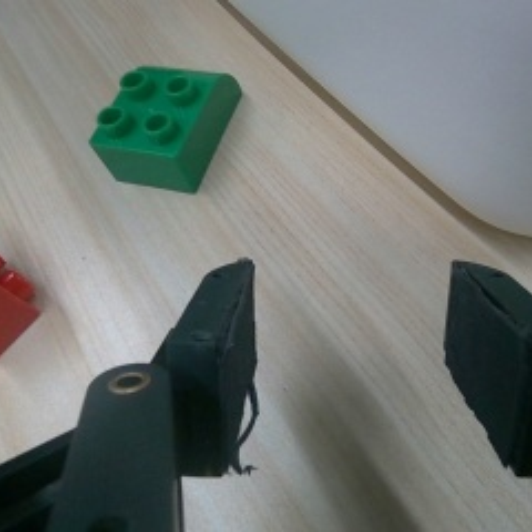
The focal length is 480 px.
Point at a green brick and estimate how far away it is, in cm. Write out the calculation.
Position in the image: (165, 120)
Edges: (134, 182), (185, 71)
Span in the image = sqrt((185 - 134)**2 + (182 - 71)**2) = 122 px
True span ~ 4.0 cm
Depth = focal length * true span / span in the image = 480 * 4.0 / 122 = 15.7 cm
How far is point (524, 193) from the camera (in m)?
0.11
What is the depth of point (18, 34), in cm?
21.6
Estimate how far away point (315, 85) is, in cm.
17.7
